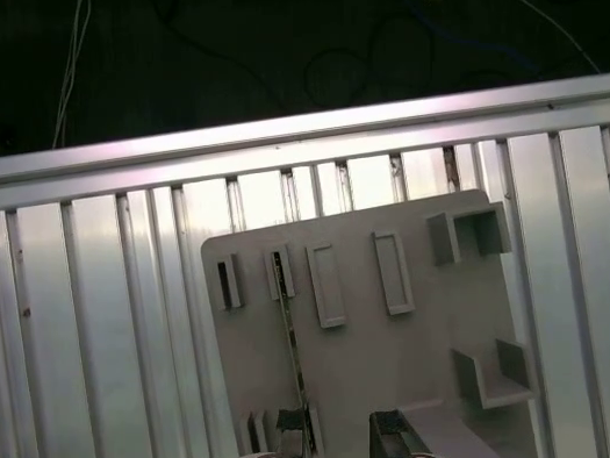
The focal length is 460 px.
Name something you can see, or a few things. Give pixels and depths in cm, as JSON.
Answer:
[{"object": "grey holder tray", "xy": [403, 364], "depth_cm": 31.7}]

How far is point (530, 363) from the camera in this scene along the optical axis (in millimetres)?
282

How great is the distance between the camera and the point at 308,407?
30.7 centimetres

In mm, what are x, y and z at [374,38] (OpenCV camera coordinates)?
(177, -479, 1182)

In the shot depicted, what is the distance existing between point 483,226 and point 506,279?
0.050 meters

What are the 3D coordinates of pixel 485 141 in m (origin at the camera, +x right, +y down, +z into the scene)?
(0.132, -0.064, 0.339)

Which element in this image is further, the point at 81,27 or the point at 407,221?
the point at 81,27

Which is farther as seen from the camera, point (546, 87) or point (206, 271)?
point (546, 87)

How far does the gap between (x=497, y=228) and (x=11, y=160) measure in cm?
33.9

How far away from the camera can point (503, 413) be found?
315 millimetres

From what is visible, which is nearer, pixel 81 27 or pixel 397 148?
pixel 397 148

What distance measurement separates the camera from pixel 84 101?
3.857ft

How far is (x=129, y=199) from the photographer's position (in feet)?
1.090

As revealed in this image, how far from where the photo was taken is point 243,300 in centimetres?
31.4

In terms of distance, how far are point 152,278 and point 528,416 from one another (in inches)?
11.24

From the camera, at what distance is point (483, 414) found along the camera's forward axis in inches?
12.42

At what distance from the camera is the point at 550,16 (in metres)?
1.201

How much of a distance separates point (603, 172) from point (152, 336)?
13.84 inches
